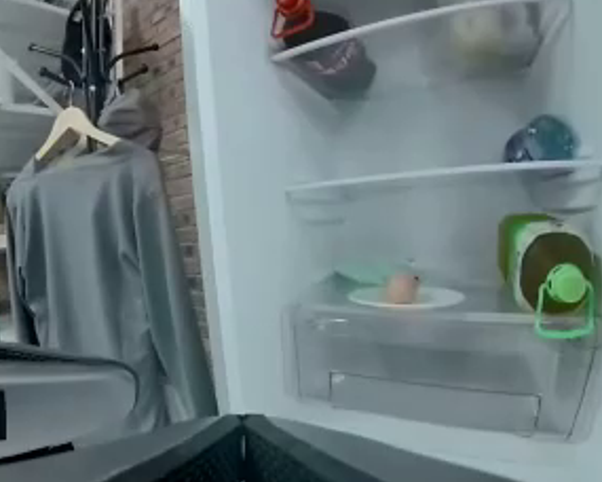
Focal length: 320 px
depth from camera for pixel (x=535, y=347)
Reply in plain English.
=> Estimated at 12.6 inches.
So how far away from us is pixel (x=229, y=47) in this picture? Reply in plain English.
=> Roughly 14.5 inches.
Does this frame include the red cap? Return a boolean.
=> true
